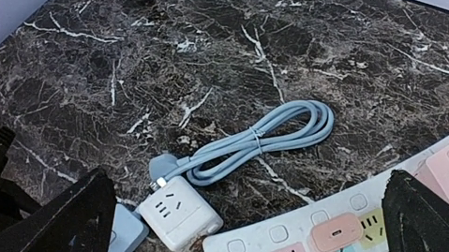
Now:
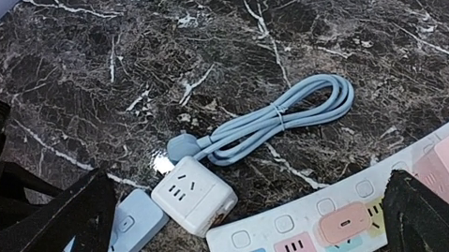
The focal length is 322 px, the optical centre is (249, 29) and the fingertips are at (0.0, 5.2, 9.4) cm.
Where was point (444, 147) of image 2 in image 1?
[436, 161]
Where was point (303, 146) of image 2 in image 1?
[300, 166]
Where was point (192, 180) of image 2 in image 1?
[179, 199]
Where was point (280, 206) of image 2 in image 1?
[275, 217]
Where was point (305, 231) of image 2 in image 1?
[298, 242]
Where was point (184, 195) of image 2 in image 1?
[169, 213]
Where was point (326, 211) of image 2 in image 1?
[319, 221]
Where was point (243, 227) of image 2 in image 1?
[238, 236]
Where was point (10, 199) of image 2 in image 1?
[6, 216]
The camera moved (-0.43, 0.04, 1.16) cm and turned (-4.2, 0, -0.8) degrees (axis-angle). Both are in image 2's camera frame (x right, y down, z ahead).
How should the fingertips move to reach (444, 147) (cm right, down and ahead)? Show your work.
In image 1: (436, 161)
Lens distortion: too large to triangulate
Depth ~ 22.8 cm
Right of the camera ~ 16.8 cm
Down from the camera ~ 10.1 cm
Offset = (right, down, depth) - fingertips = (16.8, 10.1, 22.8) - (0.0, 5.2, 9.4) = (16.8, 4.9, 13.4) cm
Is that point where the fingertips would close? no
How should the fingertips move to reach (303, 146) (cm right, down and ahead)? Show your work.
In image 1: (300, 166)
Lens distortion: too large to triangulate
Depth ~ 33.5 cm
Right of the camera ~ 6.0 cm
Down from the camera ~ 12.8 cm
Offset = (right, down, depth) - fingertips = (6.0, 12.8, 33.5) - (0.0, 5.2, 9.4) = (6.0, 7.6, 24.1) cm
Is that point where the fingertips would close? no
